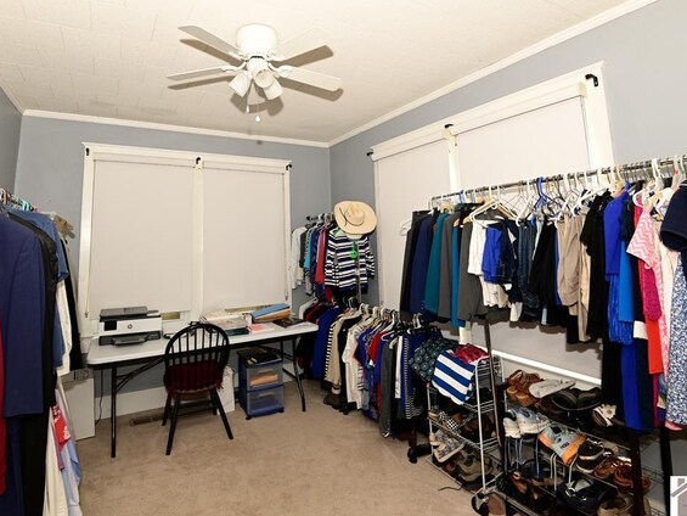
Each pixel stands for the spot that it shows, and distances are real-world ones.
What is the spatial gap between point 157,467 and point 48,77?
110 inches

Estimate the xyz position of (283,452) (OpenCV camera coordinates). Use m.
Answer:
(-0.43, 1.39, 2.69)

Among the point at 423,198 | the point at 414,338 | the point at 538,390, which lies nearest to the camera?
the point at 538,390

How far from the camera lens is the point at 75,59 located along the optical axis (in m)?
2.36

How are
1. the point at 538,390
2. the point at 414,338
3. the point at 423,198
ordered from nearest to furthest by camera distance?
1. the point at 538,390
2. the point at 414,338
3. the point at 423,198

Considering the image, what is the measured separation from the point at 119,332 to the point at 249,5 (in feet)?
8.22

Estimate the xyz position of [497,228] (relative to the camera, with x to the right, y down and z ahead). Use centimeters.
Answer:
(87, -17, 216)

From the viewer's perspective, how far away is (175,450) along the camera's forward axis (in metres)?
2.73

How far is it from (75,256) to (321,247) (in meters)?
2.18

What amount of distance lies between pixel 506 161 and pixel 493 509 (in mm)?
2091

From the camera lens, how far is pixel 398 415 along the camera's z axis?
2717 mm

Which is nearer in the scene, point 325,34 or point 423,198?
point 325,34

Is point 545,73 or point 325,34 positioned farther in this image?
point 545,73

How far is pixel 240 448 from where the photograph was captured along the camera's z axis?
275 centimetres

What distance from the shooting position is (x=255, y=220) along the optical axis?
4.06 m

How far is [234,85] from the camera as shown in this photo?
2108 mm

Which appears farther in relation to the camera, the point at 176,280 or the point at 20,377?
the point at 176,280

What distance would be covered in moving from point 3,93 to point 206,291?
7.15 ft

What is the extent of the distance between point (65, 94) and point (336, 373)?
10.3ft

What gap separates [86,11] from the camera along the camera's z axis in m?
1.90

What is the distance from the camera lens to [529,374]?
2.32 m

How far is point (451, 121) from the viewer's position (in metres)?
2.92

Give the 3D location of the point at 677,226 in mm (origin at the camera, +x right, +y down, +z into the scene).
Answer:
(1207, -112, 1396)
